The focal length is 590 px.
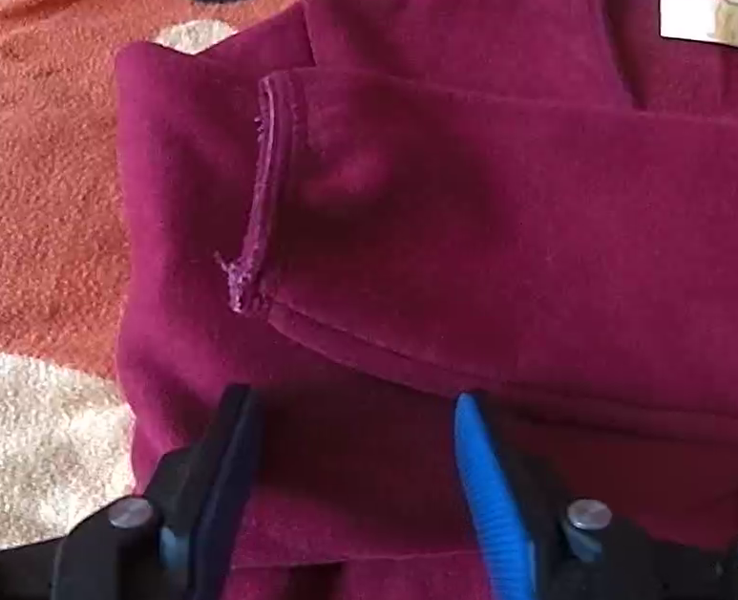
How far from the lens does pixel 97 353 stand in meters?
0.15

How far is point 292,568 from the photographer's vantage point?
0.407 feet

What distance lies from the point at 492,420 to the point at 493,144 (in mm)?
80

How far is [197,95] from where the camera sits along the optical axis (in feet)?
0.47

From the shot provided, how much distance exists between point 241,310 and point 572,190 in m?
0.09

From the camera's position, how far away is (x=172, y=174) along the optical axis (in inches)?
5.32

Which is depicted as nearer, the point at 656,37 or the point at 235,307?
the point at 235,307

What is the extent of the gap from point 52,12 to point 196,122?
0.12 meters

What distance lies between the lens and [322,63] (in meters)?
0.17

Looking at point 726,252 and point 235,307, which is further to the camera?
point 726,252

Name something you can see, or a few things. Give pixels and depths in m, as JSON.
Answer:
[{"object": "maroon sweater", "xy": [569, 209], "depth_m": 0.150}, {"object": "white label", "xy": [708, 18], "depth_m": 0.183}]

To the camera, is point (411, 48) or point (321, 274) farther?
point (411, 48)

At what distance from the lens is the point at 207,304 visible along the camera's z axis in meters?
0.13

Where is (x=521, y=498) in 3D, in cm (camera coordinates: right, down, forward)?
(2.4, 3.2, 8.7)

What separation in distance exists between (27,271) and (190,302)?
0.07m

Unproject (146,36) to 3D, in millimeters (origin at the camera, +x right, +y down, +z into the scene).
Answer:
(-83, -97, 190)

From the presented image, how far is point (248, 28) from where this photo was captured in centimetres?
17.9

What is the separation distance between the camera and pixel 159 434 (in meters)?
0.12
